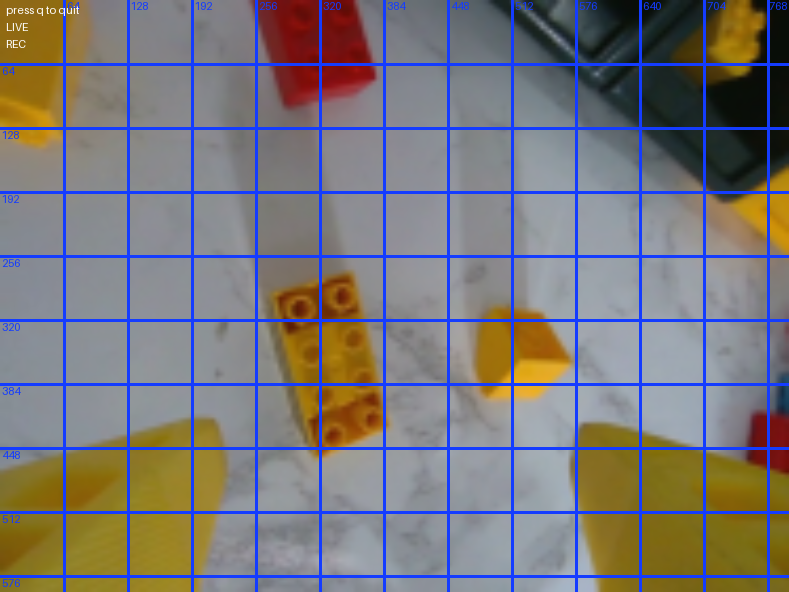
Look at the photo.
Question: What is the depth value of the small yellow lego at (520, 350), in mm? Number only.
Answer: 208

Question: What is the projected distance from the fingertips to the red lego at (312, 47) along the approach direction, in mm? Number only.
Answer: 117

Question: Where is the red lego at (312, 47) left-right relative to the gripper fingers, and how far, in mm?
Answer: 31 left

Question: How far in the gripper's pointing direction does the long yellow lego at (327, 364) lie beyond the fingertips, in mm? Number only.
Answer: 71

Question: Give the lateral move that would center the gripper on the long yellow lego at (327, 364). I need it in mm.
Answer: 26 left

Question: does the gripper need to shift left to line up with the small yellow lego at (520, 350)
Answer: No.

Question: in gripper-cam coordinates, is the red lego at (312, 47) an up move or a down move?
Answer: up

